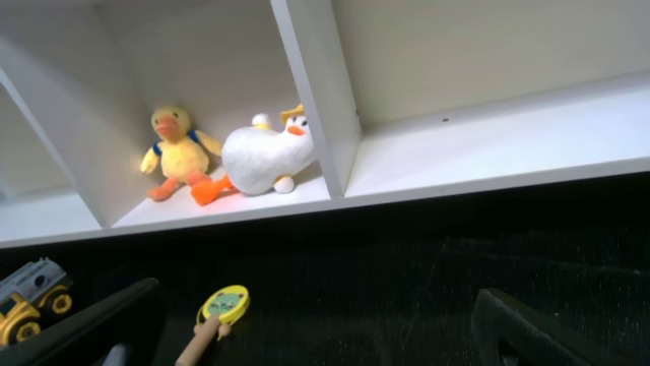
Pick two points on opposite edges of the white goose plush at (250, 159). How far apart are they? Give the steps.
Physical size ≈ 7.3 cm
Edges: (243, 128), (258, 193)
Size in the image = √((258 - 243)² + (193 - 128)²) = 67 px
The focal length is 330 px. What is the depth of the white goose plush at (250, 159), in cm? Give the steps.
Depth = focal length × physical size / size in the image = 330 × 7.3 / 67 = 36.0 cm
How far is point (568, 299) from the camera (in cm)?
26.1
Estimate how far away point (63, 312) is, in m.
0.442
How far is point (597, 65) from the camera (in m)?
0.399
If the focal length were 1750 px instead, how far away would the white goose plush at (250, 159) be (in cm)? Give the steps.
Depth = focal length × physical size / size in the image = 1750 × 7.3 / 67 = 190.7 cm
